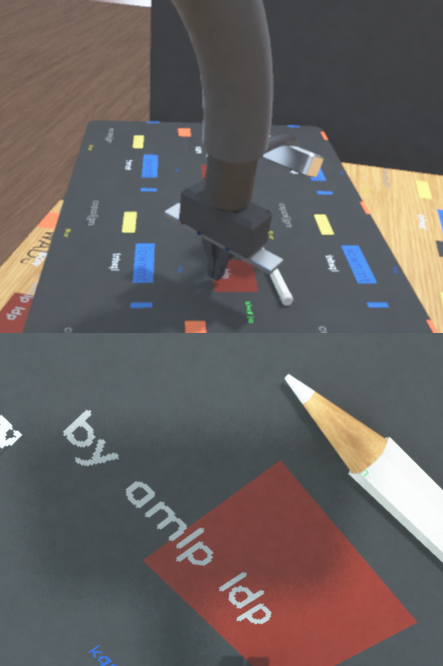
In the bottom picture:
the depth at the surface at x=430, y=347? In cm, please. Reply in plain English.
Measured from the camera, the surface at x=430, y=347 is 8.9 centimeters away.
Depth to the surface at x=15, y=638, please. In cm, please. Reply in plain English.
From the viewpoint of this photo, the surface at x=15, y=638 is 14.0 centimeters away.
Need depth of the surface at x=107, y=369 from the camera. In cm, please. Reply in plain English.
The camera depth at the surface at x=107, y=369 is 10.1 centimeters.
